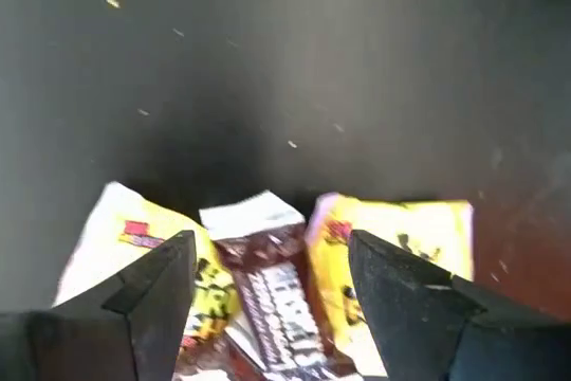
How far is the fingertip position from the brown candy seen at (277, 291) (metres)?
0.020 metres
